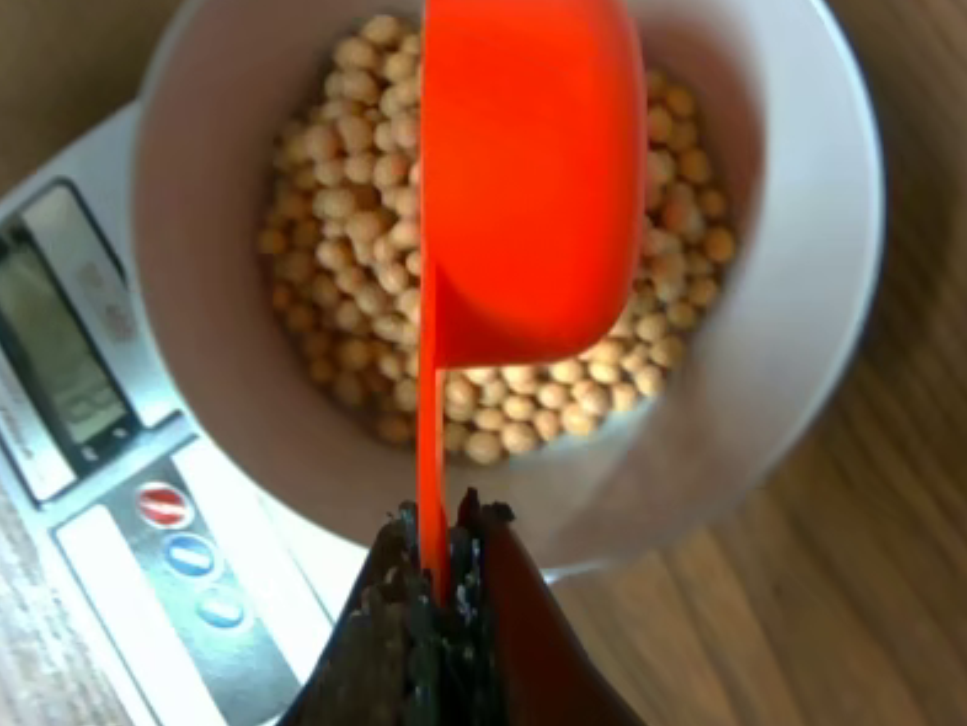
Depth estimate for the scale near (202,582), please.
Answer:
Depth: 7.7 in.
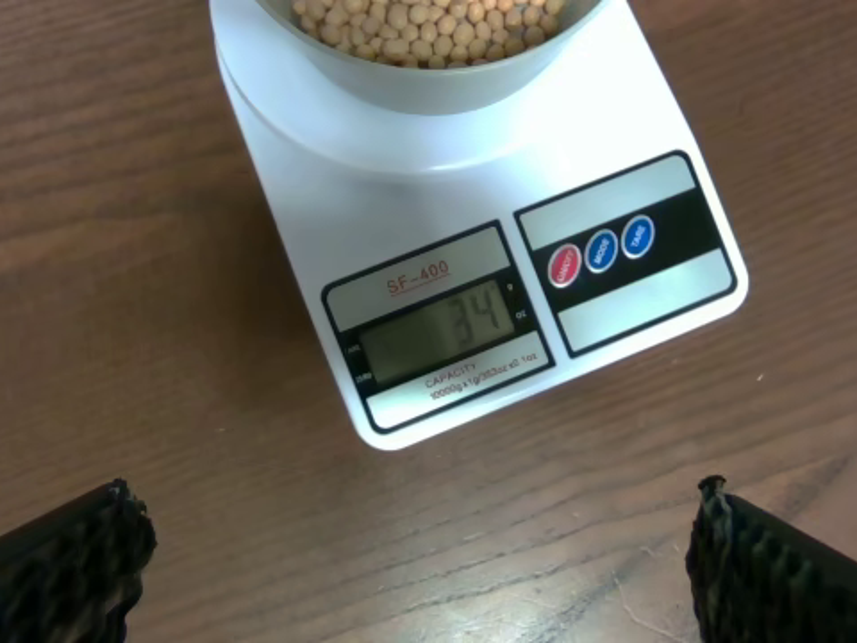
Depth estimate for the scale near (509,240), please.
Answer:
Depth: 8.1 in.
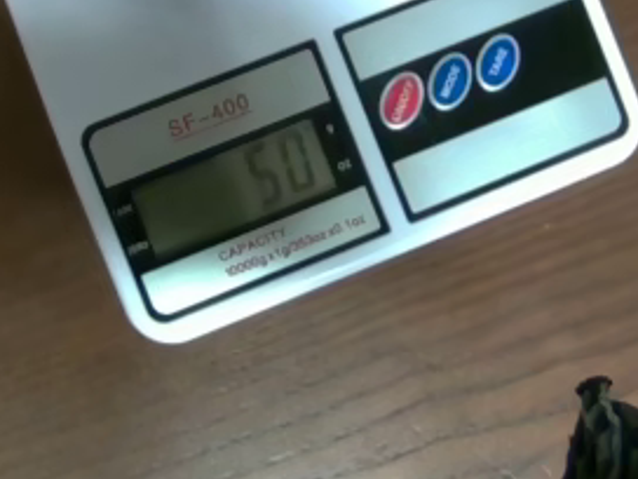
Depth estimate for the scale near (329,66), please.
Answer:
Depth: 8.1 in.
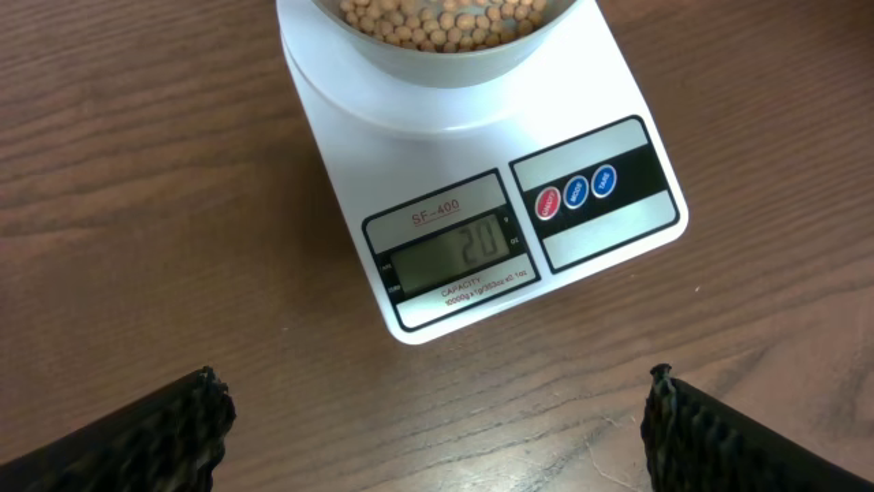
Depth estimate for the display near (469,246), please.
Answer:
Depth: 8.0 in.
